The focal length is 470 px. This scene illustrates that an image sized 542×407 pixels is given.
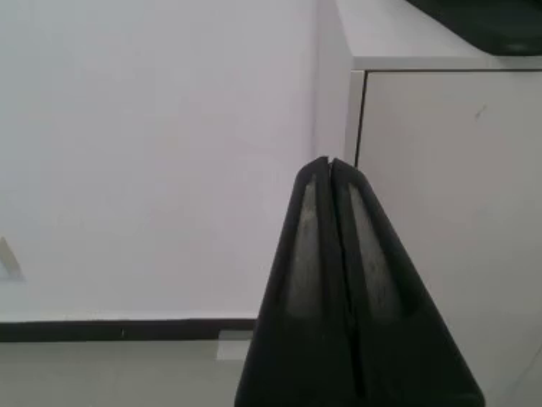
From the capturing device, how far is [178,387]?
1.032 metres

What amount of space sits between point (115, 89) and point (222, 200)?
0.843 feet

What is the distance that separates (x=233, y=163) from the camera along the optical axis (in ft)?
2.559

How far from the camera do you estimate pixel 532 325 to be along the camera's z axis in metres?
0.574

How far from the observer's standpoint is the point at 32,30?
2.104ft

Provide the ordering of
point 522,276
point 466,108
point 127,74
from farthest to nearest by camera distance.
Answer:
1. point 127,74
2. point 522,276
3. point 466,108

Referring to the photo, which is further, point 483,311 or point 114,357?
point 114,357

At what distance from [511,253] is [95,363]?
3.039 ft

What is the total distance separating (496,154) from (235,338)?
0.836 meters

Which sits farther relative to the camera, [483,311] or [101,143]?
[101,143]

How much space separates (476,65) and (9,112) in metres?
0.673

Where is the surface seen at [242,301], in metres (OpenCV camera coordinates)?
(-0.063, 0.213, 1.028)

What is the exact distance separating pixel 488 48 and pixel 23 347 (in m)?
1.143

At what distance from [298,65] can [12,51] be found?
0.402 m

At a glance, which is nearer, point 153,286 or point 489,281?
point 489,281

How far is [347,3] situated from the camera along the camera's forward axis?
16.18 inches

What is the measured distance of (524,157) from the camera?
395mm

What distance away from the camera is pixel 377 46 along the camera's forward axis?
340mm

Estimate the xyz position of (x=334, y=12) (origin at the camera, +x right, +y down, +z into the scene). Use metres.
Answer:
(0.058, -0.177, 0.426)

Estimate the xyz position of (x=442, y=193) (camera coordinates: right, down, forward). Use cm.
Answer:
(15.6, -0.9, 41.8)

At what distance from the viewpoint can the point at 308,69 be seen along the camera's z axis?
2.201 feet

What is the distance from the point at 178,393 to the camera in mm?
1025

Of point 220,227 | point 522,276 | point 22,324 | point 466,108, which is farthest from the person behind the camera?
point 22,324
